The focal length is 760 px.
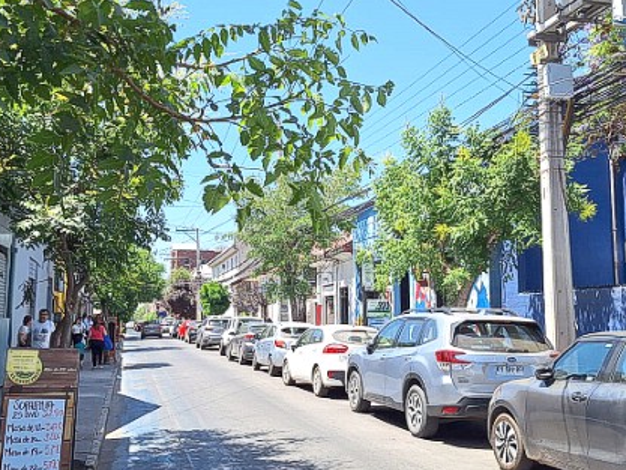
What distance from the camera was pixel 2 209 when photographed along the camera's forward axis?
8838mm

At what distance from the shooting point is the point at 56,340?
16.9 meters

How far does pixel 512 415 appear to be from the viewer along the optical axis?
27.2ft

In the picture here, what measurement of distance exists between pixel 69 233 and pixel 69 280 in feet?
11.6

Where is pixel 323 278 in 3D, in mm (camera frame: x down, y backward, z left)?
(2269, -39377, -516)

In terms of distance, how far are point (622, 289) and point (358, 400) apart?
6.79 metres

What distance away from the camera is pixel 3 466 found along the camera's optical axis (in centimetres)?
649

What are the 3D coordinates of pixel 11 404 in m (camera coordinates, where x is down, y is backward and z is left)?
(1.54, -6.66, 2.73)

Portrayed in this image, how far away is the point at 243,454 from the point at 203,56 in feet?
19.6

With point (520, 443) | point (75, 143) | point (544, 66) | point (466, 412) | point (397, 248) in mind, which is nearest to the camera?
point (75, 143)

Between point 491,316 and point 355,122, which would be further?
point 491,316

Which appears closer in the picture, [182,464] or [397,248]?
[182,464]

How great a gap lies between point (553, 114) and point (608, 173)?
18.8 ft

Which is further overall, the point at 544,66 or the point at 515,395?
the point at 544,66

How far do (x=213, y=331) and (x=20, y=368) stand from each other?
3294 centimetres

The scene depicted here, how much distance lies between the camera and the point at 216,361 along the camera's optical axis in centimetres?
2861

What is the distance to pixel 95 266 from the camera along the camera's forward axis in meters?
15.0

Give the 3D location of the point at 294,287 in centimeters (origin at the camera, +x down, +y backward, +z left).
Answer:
(224, -3221, 79)

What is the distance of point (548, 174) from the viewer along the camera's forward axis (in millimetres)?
13293

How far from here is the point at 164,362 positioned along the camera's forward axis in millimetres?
27629

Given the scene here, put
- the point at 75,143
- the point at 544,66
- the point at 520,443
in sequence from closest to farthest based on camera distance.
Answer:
1. the point at 75,143
2. the point at 520,443
3. the point at 544,66

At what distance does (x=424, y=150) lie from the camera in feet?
57.8

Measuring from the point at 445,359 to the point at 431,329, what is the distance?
739mm
